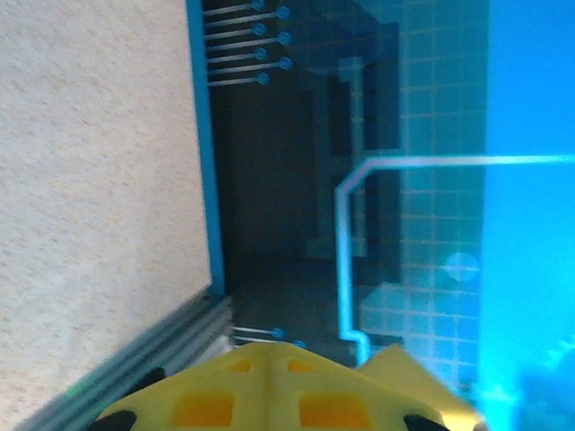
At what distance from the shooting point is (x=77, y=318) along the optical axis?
429 mm

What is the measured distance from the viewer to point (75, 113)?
42.1cm

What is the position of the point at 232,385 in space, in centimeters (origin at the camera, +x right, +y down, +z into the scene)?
(-0.9, 2.8, 7.1)

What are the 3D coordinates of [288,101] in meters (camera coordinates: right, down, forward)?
(0.001, -0.176, 0.661)

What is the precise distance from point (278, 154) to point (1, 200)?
41.5 centimetres

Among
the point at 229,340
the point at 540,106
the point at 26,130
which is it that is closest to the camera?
the point at 26,130

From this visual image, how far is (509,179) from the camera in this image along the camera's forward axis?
59.0cm

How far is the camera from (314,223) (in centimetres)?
68.8

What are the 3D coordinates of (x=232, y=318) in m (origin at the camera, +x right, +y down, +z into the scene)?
(-0.100, 0.185, 0.772)

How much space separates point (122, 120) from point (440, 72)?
422 millimetres

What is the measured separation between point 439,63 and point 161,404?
616mm

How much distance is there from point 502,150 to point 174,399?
2.008ft

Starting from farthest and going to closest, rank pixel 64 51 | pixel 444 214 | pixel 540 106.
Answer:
pixel 444 214 → pixel 540 106 → pixel 64 51

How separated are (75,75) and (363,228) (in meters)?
0.44

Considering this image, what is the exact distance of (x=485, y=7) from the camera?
557 mm

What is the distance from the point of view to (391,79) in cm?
60.9

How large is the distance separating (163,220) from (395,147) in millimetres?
344

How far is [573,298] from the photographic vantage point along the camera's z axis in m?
0.59

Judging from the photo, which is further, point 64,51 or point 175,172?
point 175,172

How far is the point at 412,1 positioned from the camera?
58.1cm

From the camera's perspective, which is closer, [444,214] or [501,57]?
[501,57]

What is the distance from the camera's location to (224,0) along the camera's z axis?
66.1 cm

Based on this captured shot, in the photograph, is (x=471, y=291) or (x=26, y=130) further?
(x=471, y=291)
